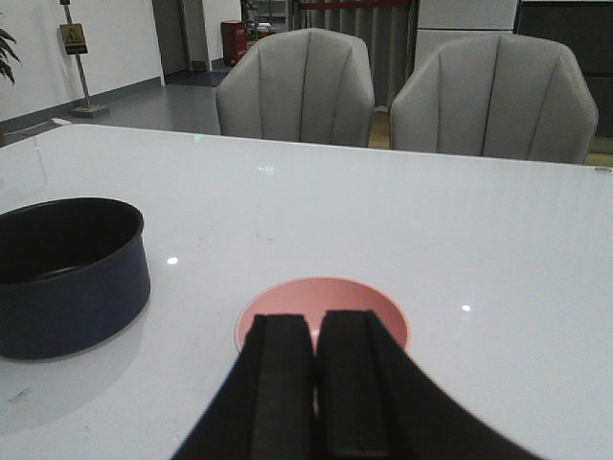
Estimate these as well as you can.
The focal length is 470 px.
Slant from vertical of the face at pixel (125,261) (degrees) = 9
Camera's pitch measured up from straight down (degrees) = 62
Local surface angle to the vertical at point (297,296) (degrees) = 29
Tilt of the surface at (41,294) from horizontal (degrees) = 85
